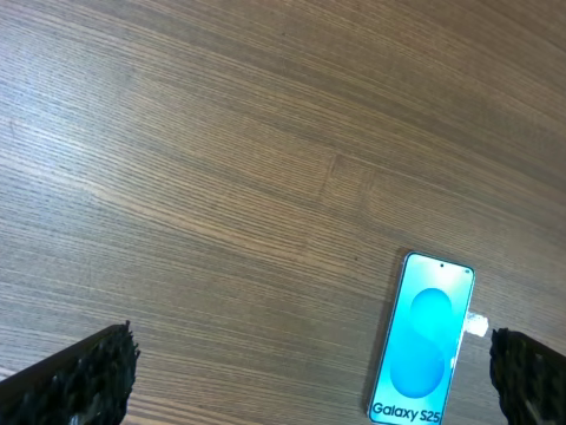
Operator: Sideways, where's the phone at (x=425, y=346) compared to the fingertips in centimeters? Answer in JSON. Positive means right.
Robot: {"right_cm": 9.1}
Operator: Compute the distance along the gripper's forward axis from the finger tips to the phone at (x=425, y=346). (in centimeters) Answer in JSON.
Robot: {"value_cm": 17.4}
